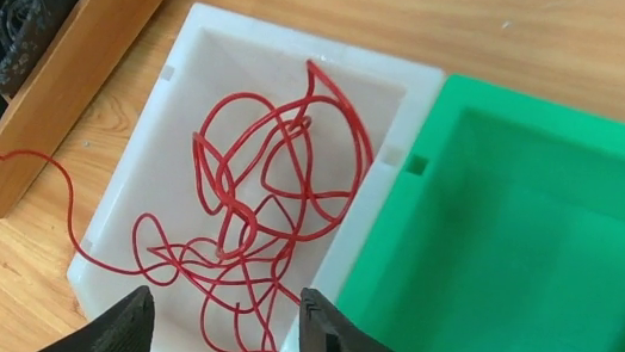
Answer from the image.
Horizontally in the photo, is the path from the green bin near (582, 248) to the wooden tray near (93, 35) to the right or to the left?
Left.
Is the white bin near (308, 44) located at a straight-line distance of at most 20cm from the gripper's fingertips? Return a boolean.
True
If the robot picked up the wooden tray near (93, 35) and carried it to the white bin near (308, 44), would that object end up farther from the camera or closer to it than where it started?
Closer.
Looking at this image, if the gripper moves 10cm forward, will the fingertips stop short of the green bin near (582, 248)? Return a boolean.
False
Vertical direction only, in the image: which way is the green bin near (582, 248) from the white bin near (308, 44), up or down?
Down.
